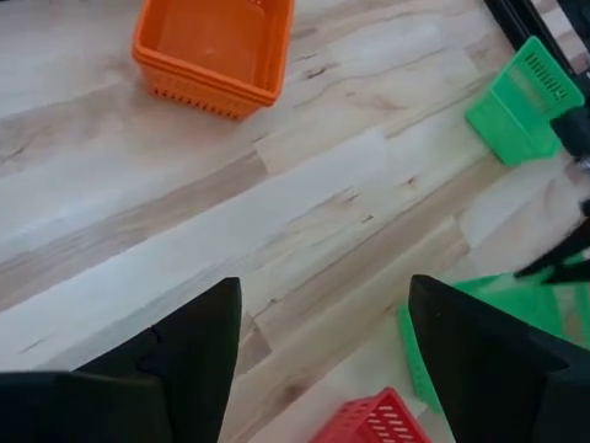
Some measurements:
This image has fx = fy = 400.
hmm, the orange basket at (209, 43)... left of my hand or right?
Left
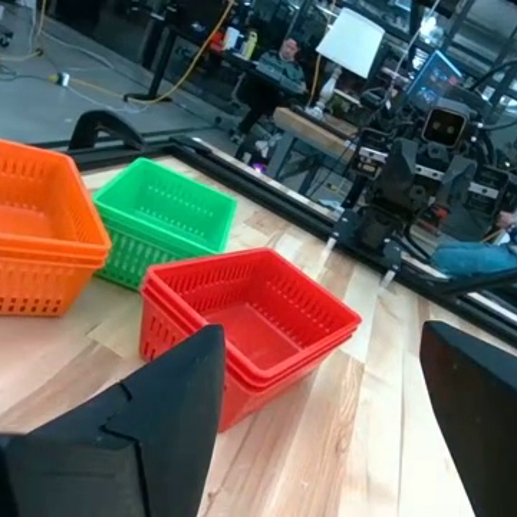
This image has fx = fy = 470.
hmm, the green basket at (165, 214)... left of my hand or right?
Left
